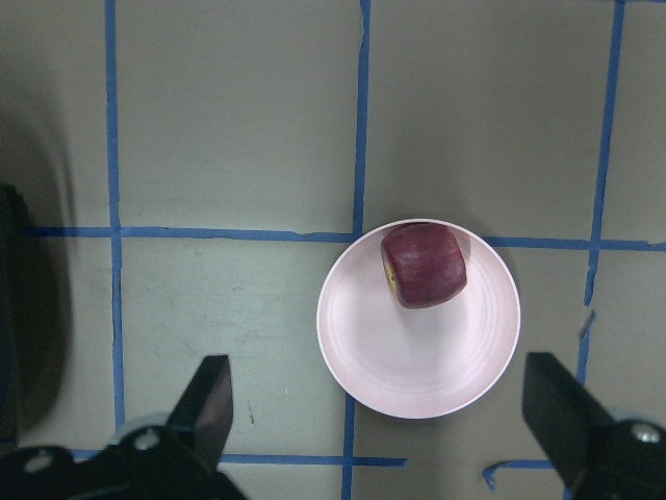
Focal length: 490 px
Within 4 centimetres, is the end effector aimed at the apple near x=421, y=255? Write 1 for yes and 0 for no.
0

